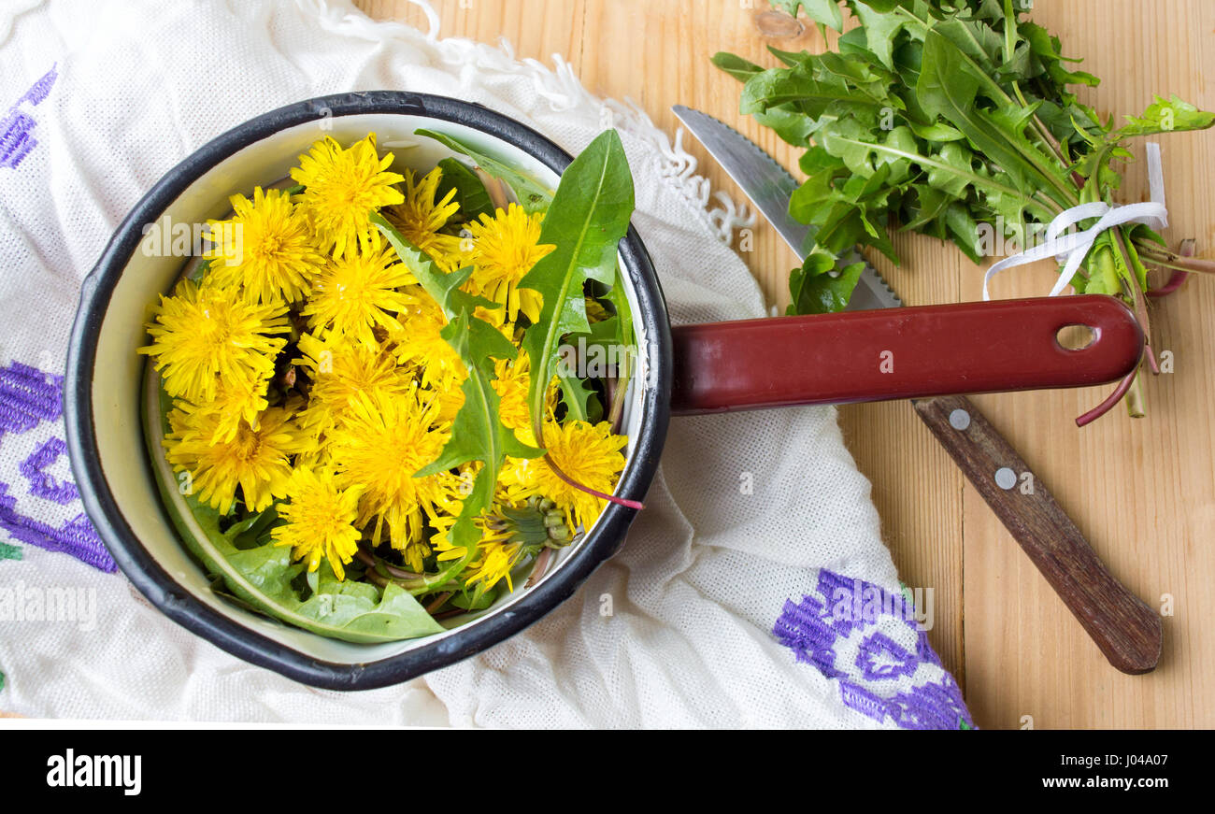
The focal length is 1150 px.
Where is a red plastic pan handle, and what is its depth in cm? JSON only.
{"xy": [900, 352], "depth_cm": 31.1}
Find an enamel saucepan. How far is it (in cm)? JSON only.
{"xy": [648, 412], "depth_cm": 30.4}
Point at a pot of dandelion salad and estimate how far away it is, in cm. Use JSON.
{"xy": [437, 383], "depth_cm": 32.3}
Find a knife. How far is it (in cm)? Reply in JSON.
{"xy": [963, 430], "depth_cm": 40.6}
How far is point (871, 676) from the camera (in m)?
0.393
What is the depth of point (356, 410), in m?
0.323
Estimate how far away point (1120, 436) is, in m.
0.421
